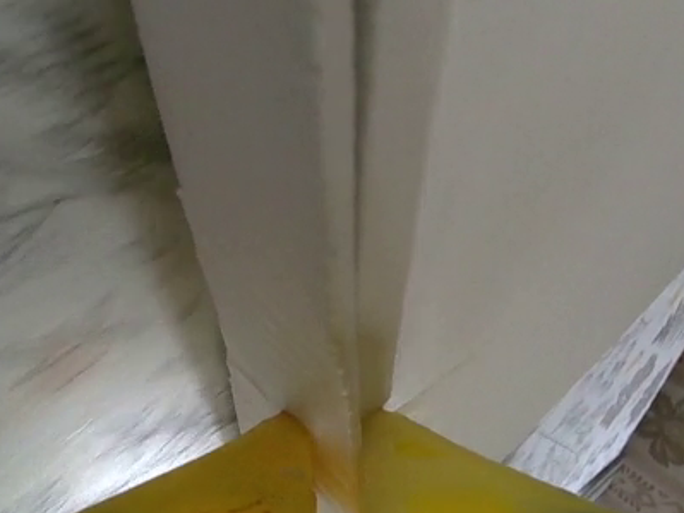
Input: Please report the distance between the lens and the spot at pixel column 134, row 16. Answer in centimeters. Format: JSON
Output: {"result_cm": 6.4}
Input: Let me know the depth of the spot at pixel column 294, row 470. Answer in centimeters. Format: JSON
Output: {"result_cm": 7.7}
Input: The spot at pixel column 259, row 69 is how far from the camera? Answer in centimeters. Format: JSON
Output: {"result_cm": 5.5}
Input: Give the depth of the spot at pixel column 103, row 438 relative to the camera. Answer in centimeters. Format: JSON
Output: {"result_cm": 9.5}
Input: At what distance from the camera does the spot at pixel column 198, row 193 appear? Answer in centimeters. Format: JSON
Output: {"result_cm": 7.6}
Input: Give the depth of the spot at pixel column 7, row 333 relative to the camera. Answer in centimeters. Format: JSON
Output: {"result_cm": 7.3}
Input: depth from camera for the spot at pixel column 383, row 428
Answer in centimeters. Format: JSON
Output: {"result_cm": 8.7}
